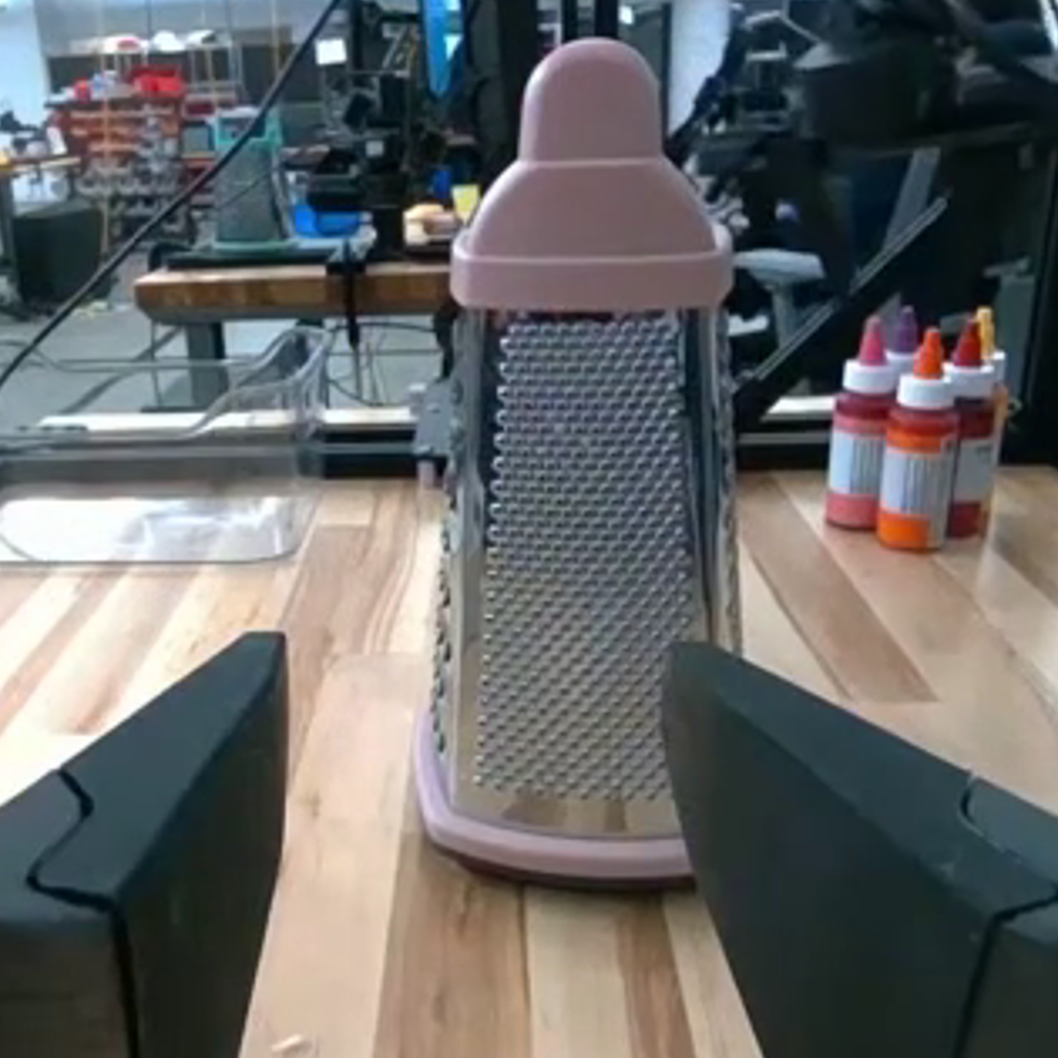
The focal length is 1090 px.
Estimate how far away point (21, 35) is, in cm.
421.6
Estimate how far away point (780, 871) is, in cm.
8.2
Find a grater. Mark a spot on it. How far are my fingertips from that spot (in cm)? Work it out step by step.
Where the fingertips would meet: pixel (486, 707), depth: about 11.0 cm
Grater: pixel (579, 508), depth: about 32.3 cm
Forward = object depth - fingertip depth = 32.3 - 11.0 = 21.3 cm
Right of the fingertips: about 4.7 cm
Down from the fingertips: about -2.2 cm
Distance = sqrt(forward^2 + right^2 + down^2) = sqrt(21.3^2 + 4.7^2 + (-2.2)^2) = 21.9 cm
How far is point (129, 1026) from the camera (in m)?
0.06
